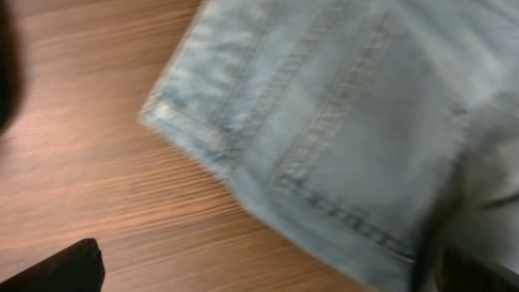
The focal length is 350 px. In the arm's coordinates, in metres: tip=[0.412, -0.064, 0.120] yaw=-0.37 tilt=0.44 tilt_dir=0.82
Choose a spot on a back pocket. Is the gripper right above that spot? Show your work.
Back pocket: pixel (365, 165)
Spot straight below the gripper: (235, 175)
Error right in the image ≈ 0.090 m
Error up in the image ≈ 0.006 m
Image right, in the arm's axes = (cos(yaw), sin(yaw)) = (cos(-0.37), sin(-0.37)) = (0.932, -0.362)
Image up, in the arm's axes = (-sin(yaw), cos(yaw)) = (0.362, 0.932)
Move = error right × image right + error up × image up = 0.090 × (0.932, -0.362) + 0.006 × (0.362, 0.932) = (0.086, -0.027) m
New position = tip + move = (0.412, -0.064) + (0.086, -0.027) = (0.498, -0.091) m
Distance to move = √(0.086² + (-0.027)²) = 0.090 m
Lined up (within 0.02 m)? 0.090 ≥ 0.02, so no
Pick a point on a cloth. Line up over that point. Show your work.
Cloth: pixel (382, 90)
Spot straight below the gripper: (235, 175)
Error right in the image ≈ 0.101 m
Error up in the image ≈ 0.058 m
Image right, in the arm's axes = (cos(yaw), sin(yaw)) = (cos(-0.37), sin(-0.37)) = (0.932, -0.362)
Image up, in the arm's axes = (-sin(yaw), cos(yaw)) = (0.362, 0.932)
Move = error right × image right + error up × image up = 0.101 × (0.932, -0.362) + 0.058 × (0.362, 0.932) = (0.115, 0.017) m
New position = tip + move = (0.412, -0.064) + (0.115, 0.017) = (0.527, -0.047) m
Distance to move = √(0.115² + 0.017²) = 0.116 m
Lined up to begin with (within 0.02 m)? 0.116 ≥ 0.02, so no
